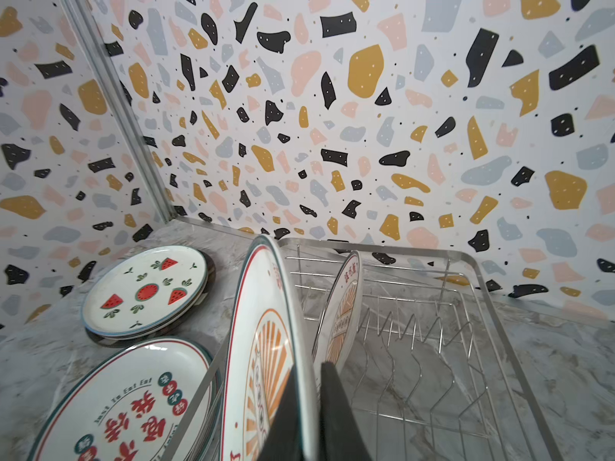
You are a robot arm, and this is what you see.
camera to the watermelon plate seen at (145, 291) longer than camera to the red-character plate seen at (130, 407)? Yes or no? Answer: yes
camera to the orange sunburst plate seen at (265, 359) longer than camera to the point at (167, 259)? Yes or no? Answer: no
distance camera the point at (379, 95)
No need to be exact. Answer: approximately 39 centimetres
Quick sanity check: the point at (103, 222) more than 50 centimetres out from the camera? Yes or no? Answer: yes
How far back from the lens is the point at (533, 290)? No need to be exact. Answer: approximately 44 centimetres
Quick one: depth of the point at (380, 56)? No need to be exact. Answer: approximately 37 centimetres
